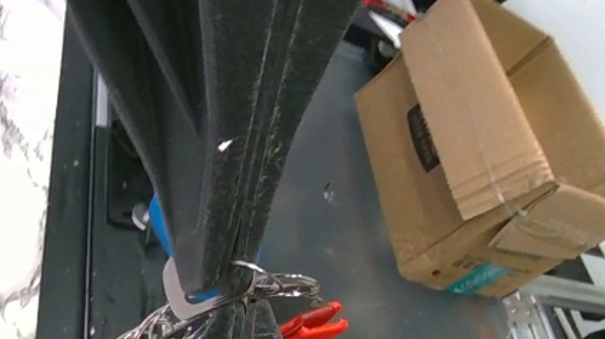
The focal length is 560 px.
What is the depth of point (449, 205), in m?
0.56
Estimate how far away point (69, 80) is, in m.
0.54
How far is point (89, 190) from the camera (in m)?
0.49
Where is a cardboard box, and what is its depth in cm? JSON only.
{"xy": [501, 179], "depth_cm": 50.3}
